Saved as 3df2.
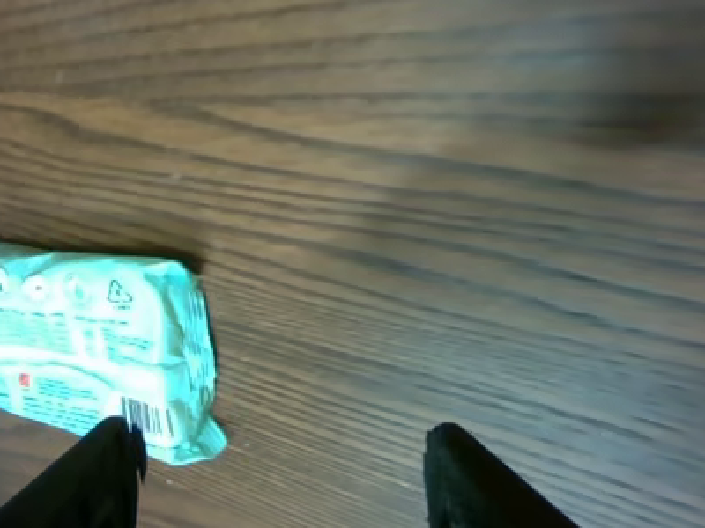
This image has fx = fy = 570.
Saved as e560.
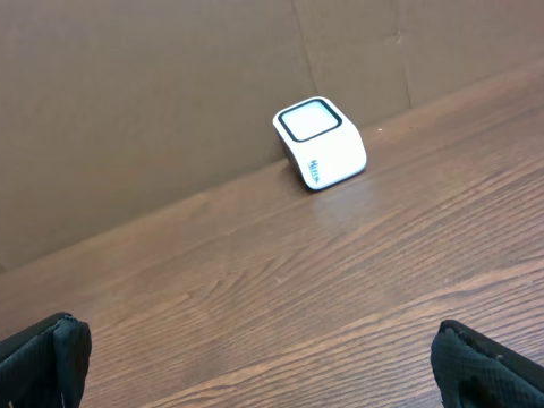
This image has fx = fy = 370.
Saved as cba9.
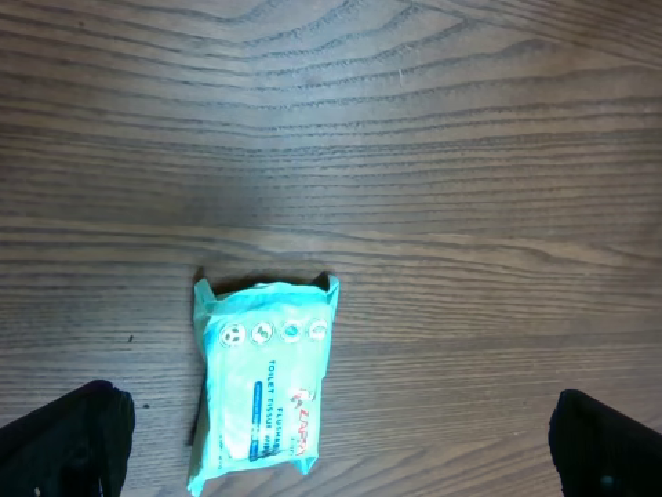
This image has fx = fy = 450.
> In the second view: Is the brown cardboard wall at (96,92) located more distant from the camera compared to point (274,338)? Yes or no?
yes
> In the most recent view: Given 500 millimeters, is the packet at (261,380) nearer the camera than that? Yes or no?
yes
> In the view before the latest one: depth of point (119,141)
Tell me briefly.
Close to 597 millimeters.
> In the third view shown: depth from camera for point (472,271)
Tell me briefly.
291 millimeters from the camera.
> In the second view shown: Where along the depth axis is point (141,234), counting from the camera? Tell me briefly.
Somewhere near 574 millimeters.
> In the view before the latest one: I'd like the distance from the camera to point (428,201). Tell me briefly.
Looks like 403 millimeters.
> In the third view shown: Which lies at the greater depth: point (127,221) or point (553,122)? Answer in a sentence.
Point (553,122) is further.
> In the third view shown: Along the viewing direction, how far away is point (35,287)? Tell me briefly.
Estimated at 212 millimeters.
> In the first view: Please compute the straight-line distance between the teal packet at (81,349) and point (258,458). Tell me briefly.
Approximately 77 millimeters.
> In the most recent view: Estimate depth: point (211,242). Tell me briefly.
Looks like 231 millimeters.
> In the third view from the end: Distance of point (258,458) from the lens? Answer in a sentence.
That's 213 millimeters.
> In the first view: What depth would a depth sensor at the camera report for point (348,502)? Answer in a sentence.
Its depth is about 202 millimeters.
